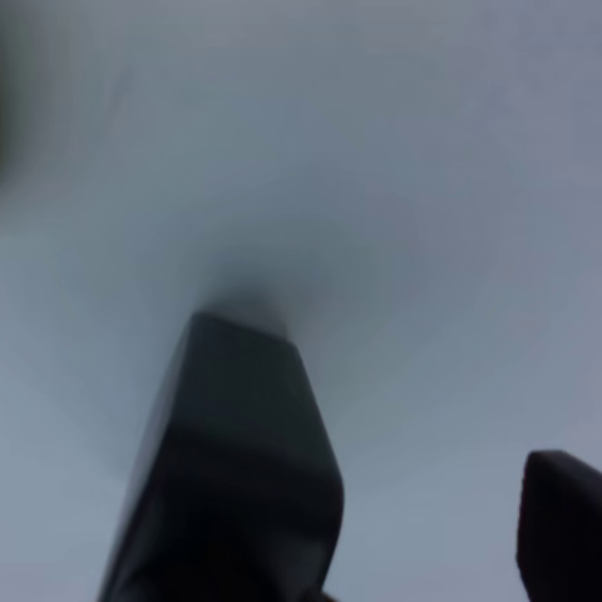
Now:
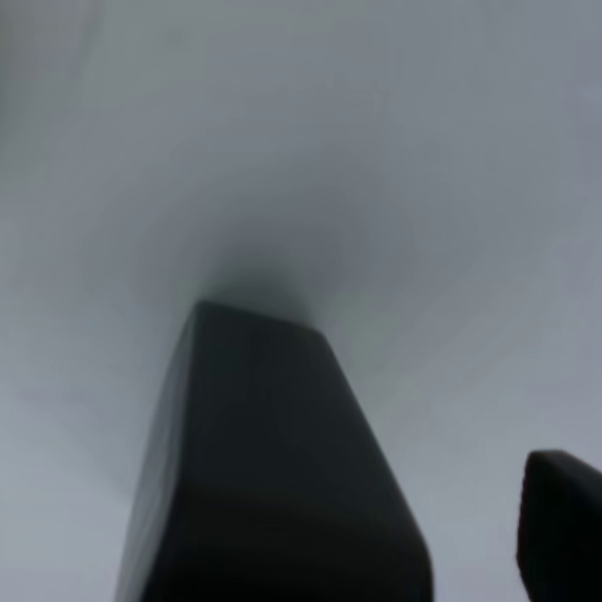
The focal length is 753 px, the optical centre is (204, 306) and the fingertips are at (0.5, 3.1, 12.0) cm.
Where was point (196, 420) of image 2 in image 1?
[183, 395]
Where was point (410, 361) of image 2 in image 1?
[373, 373]
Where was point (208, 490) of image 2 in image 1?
[189, 427]
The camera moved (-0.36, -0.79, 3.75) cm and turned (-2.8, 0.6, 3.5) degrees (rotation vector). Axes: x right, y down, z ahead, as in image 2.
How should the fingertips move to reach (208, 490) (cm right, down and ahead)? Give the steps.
In image 1: (189, 427)
Lens distortion: small
With the camera's turn undone = (189, 427) rotated by (2.8, -0.6, -3.5) degrees = (187, 390)
Disparity in y = 390 - 490 = -100 px
Pixels from centre = 390 - 306 = 84 px
Depth = (focal length * move down - pixels from centre * move ahead) / disparity = (753 * (-0.79) - 84 * 3.75) / (-100) = (-594.87 - 315) / (-100) = -909.87 / (-100) = 9.1 cm
Right of the camera = (x - centre x) * depth / focal length = (208 - 204) * 9.1 / 753 = 0.0 cm
Down from the camera = (y - centre y) * depth / focal length = (490 - 306) * 9.1 / 753 = 2.2 cm
From the fingertips = (right, down, depth) - fingertips = (0.0, 2.2, 9.1) - (0.5, 3.1, 12.0) = (-0.5, -0.9, -2.9) cm
Is that point where the fingertips would close? no
